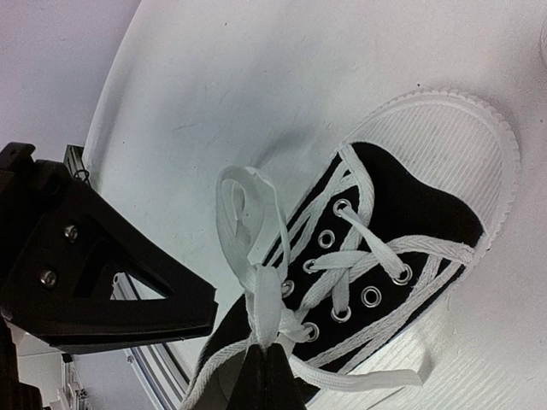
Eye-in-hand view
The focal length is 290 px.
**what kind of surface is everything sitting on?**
a smooth white tabletop

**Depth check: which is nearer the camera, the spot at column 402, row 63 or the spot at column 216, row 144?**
The spot at column 402, row 63

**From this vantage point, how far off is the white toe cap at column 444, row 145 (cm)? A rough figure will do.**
10 centimetres

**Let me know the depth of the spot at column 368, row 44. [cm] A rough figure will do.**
17 centimetres

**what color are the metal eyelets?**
silver

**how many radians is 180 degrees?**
180 degrees is pi radians, about 3.14.

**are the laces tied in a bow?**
yes, looks like it

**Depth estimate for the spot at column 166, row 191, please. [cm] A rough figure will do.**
30 centimetres

